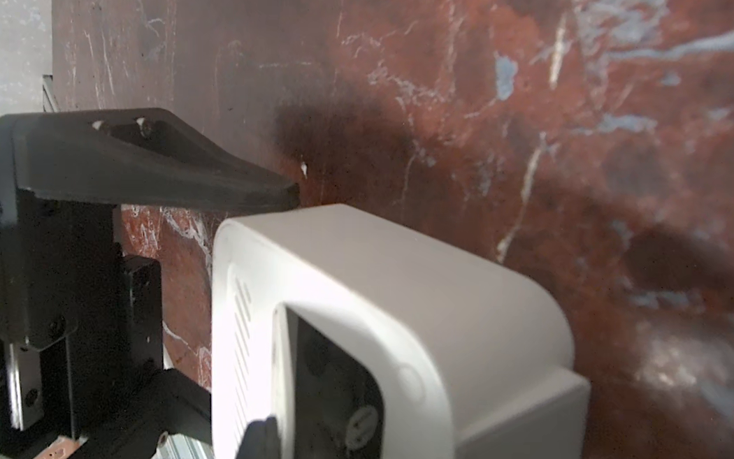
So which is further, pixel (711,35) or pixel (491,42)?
Pixel (491,42) is the more distant one.

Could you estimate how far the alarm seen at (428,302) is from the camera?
Depth: 9.1 cm.

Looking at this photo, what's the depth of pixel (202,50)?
It's 20.7 cm away.

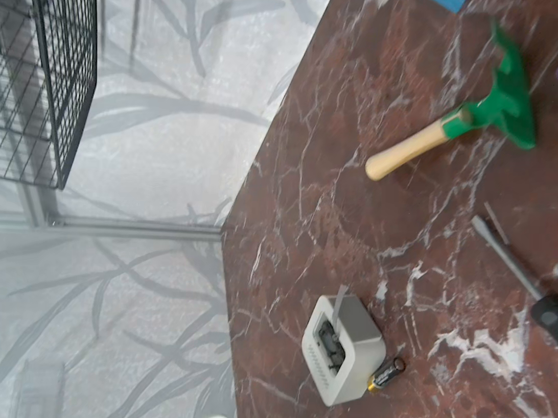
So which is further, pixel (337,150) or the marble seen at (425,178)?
Pixel (337,150) is the more distant one.

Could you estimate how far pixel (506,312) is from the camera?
Depth: 21.7 cm.

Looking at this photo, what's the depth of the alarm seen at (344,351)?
It's 34.1 cm away.

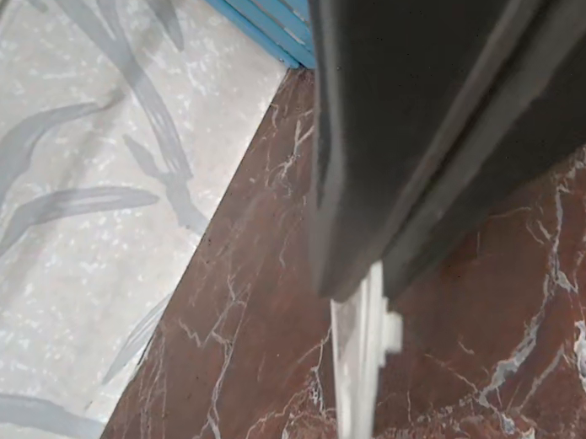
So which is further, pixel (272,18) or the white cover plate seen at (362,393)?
Pixel (272,18) is the more distant one.

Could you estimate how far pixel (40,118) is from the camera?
Depth: 49.9 cm.

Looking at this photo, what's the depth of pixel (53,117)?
It's 50.4 cm away.

